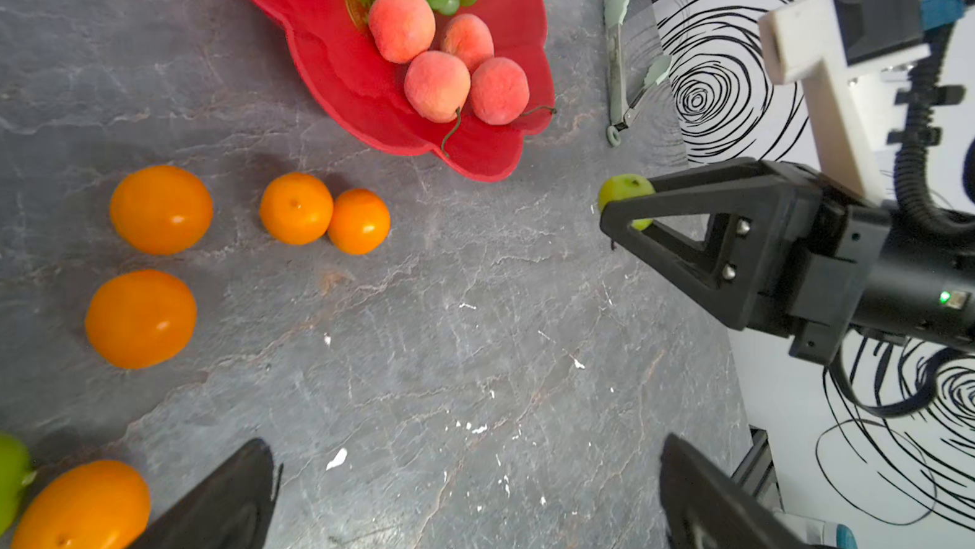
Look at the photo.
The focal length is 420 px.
Query: the move, not forward, that aims the claw at the small green fruit @ (627, 186)? (Unit: mm)
Result: 86 right, 1 up
Query: What forward distance along the gripper's pointing direction separates the fingertips from the small green fruit @ (627, 186)? (Unit: mm)
Result: 145
